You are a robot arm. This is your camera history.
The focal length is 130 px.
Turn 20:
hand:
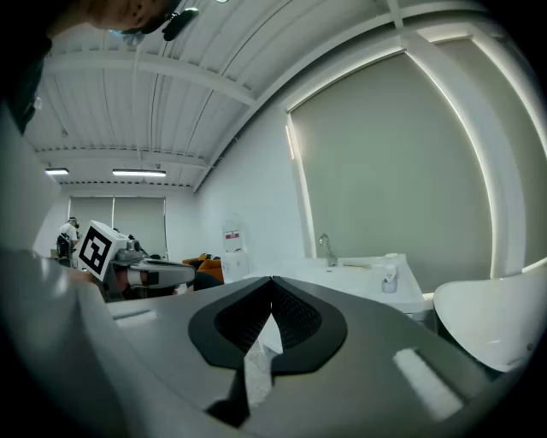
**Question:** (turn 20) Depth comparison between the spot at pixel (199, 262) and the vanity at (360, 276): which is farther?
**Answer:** the spot at pixel (199, 262)

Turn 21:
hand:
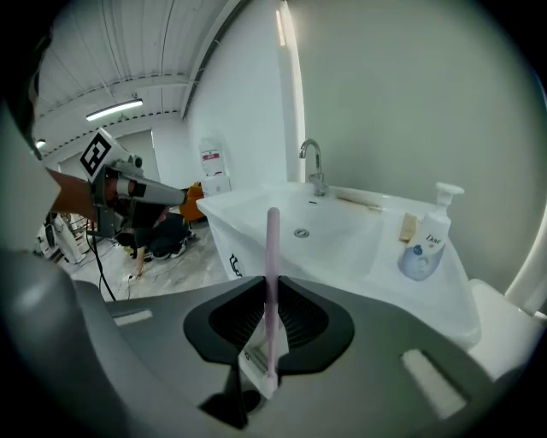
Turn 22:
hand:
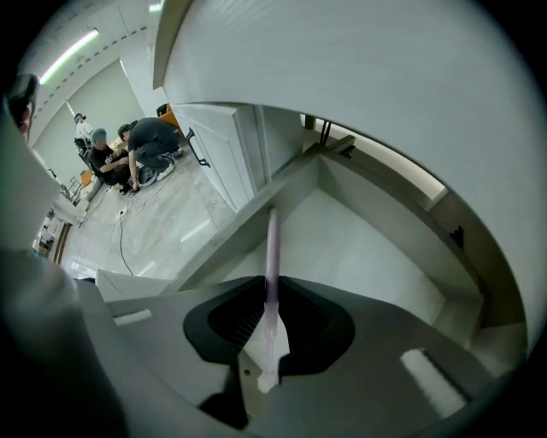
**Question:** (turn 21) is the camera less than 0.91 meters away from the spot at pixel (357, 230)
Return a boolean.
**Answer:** true

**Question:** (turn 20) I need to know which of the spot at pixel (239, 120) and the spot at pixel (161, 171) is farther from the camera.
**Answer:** the spot at pixel (161, 171)

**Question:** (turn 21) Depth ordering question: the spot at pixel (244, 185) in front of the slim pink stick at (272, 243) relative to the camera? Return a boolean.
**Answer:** false

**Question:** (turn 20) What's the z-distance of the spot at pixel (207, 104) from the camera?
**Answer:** approximately 1.37 meters

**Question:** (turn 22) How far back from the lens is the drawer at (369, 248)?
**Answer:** approximately 0.12 meters

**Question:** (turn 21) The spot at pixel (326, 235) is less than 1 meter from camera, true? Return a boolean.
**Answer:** true

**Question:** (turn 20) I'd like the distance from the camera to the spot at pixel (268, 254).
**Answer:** approximately 1.44 meters

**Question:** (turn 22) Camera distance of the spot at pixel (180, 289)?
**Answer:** approximately 0.10 meters

